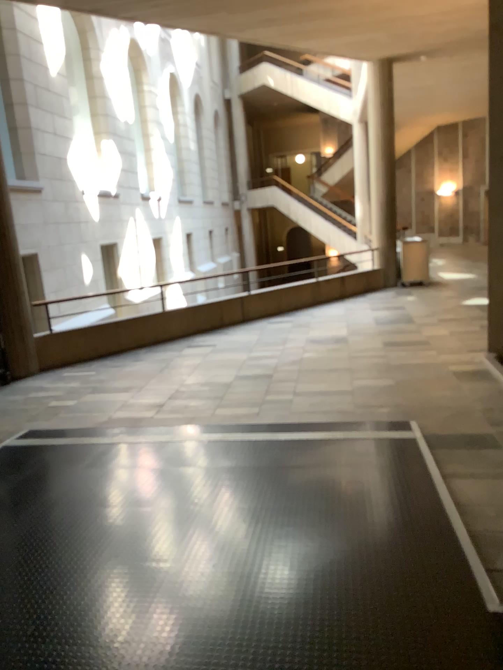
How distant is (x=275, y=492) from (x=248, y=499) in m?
0.19

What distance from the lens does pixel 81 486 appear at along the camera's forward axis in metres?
3.69

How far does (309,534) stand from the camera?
2.93m

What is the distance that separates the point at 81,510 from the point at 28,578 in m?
0.70

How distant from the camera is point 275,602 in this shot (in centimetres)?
239

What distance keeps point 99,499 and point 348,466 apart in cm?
168

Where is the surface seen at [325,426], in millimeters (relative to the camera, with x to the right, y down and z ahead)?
(627, 834, 4605)

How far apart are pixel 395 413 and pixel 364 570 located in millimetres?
2423

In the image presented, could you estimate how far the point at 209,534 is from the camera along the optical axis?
298cm

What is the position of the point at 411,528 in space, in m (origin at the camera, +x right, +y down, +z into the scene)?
(0.86, 1.08, 2.93)

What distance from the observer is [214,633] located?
2221 millimetres

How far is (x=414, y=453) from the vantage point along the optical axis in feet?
13.2

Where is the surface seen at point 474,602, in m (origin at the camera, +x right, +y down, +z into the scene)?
(0.95, 1.17, 2.33)

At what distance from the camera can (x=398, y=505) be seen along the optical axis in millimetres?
3197

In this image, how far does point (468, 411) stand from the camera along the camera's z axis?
4832 millimetres

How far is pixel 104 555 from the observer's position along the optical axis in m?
2.85
